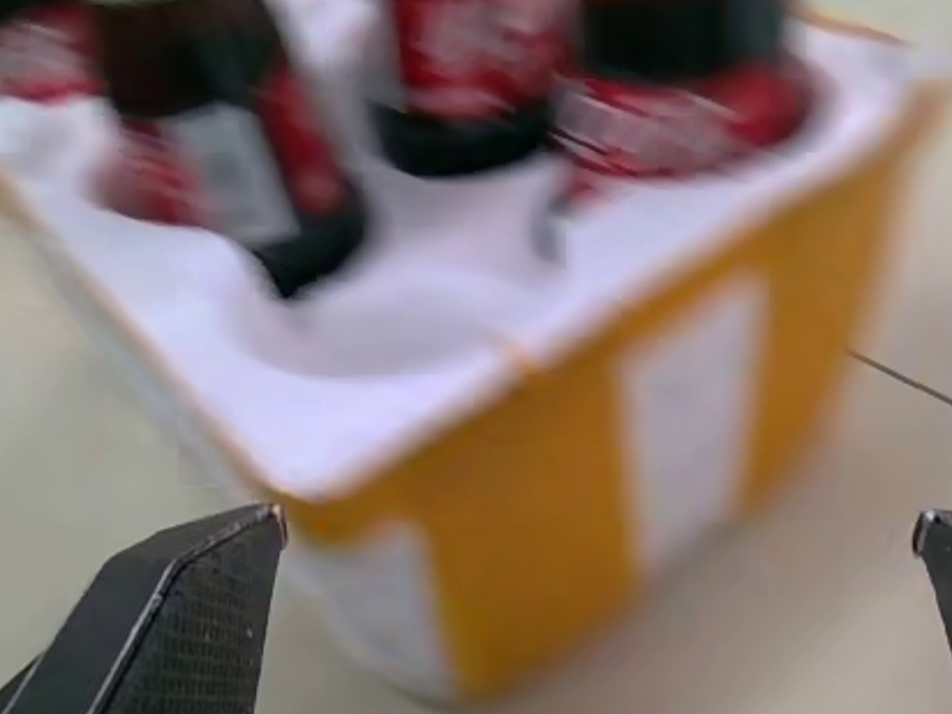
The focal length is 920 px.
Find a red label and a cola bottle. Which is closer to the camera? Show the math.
Red label: at (477, 45), depth ≈ 22.7 cm
Cola bottle: at (229, 155), depth ≈ 20.4 cm
Compare the depths: 20.4 < 22.7
Closer: cola bottle
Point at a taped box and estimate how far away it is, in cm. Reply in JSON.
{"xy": [444, 428], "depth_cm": 14.9}
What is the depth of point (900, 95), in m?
0.181
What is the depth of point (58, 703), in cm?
6.2
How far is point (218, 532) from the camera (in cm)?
8.6
